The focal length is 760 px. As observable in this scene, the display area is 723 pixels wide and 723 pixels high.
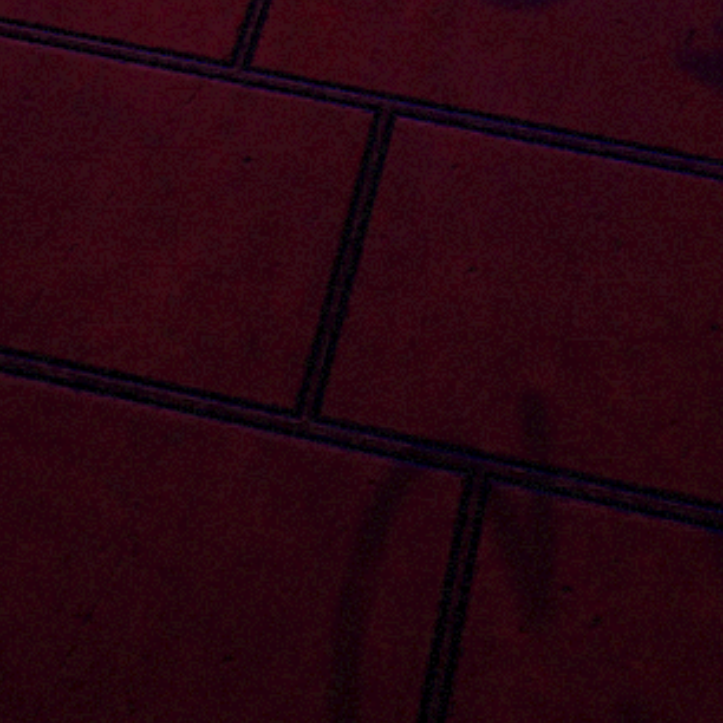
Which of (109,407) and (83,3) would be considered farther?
(83,3)

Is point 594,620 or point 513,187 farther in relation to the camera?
point 513,187

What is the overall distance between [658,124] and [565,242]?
0.25 m

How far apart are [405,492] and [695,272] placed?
0.52m

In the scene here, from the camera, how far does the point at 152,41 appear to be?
1.20 metres

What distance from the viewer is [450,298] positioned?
3.61 ft

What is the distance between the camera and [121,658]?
110 centimetres

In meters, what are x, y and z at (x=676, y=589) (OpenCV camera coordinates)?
(0.42, 0.29, 1.02)

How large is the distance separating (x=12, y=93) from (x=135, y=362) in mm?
486

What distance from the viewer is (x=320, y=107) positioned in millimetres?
1157

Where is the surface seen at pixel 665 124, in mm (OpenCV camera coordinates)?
(477, -370, 1088)

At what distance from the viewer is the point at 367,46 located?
1160 mm

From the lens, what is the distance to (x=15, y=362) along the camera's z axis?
3.82 ft

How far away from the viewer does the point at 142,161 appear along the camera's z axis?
118 centimetres

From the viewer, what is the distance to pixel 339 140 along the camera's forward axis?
1.15m

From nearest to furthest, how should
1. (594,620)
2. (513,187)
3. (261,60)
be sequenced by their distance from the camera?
(594,620) < (513,187) < (261,60)

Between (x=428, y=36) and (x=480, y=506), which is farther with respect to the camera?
(x=428, y=36)

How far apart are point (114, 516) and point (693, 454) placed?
30.9 inches

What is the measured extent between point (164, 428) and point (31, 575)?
0.77 ft

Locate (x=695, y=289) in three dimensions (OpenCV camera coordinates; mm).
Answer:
(493, -105, 1058)

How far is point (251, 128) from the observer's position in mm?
1166

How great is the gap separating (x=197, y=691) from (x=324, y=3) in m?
1.00

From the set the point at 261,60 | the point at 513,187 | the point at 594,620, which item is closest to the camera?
the point at 594,620
